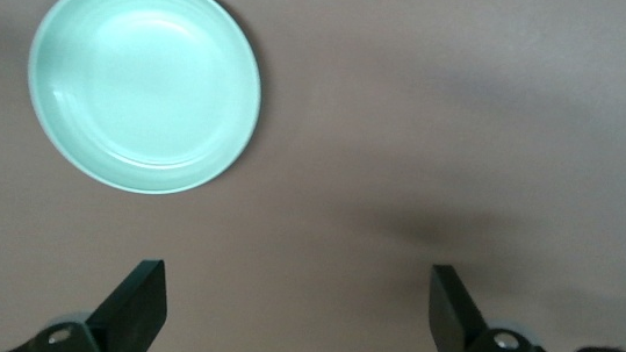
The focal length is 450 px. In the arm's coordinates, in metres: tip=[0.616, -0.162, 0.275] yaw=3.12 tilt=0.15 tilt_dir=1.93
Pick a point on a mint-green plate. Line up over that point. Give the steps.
Mint-green plate: pixel (145, 84)
Spot straight below the gripper: (300, 119)
Offset right in the image ~ -0.142 m
Offset up in the image ~ 0.040 m
Image right, in the arm's axes = (cos(yaw), sin(yaw)) = (cos(3.12), sin(3.12)) = (-1.000, 0.022)
Image up, in the arm's axes = (-sin(yaw), cos(yaw)) = (-0.022, -1.000)
Move = offset right * image right + offset up * image up = -0.142 * (-1.000, 0.022) + 0.040 * (-0.022, -1.000) = (0.141, -0.043) m
New position = tip + move = (0.616, -0.162) + (0.141, -0.043) = (0.757, -0.205) m
Distance to move = sqrt(0.141**2 + (-0.043)**2) = 0.147 m
Lined up already (within 0.02 m)? 0.147 >= 0.02, so no
